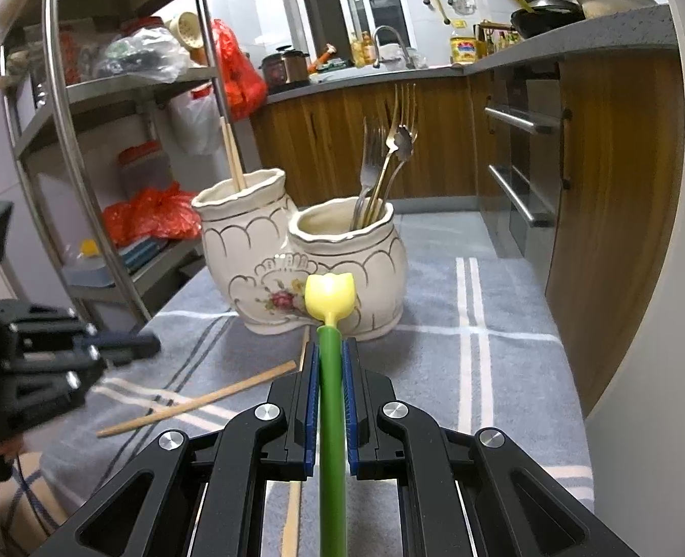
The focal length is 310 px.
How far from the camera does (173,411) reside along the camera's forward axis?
21.4 cm

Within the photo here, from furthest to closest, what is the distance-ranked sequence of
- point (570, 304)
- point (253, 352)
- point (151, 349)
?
point (570, 304) > point (253, 352) > point (151, 349)

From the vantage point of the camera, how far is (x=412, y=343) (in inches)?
9.64

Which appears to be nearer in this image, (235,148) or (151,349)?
(151,349)

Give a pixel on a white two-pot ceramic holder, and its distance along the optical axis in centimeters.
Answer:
[302,264], 22.9 centimeters

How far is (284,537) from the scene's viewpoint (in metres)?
0.126

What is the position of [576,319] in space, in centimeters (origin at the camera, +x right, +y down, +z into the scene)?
(42.4, 7.5, 44.8)

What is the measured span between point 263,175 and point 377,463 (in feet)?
0.852

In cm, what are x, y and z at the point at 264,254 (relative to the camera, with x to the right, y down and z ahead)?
(-5.9, -1.8, 23.2)

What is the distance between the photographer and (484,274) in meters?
0.295

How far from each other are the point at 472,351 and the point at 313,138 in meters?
1.594

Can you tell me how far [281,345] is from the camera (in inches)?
10.54

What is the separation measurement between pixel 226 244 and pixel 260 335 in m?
0.099

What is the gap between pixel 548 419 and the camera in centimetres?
15.6

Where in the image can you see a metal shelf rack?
(78, 106)

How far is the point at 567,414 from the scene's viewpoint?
0.153m

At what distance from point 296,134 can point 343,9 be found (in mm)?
1138

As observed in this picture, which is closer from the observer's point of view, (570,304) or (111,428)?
(111,428)

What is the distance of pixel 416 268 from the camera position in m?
0.318
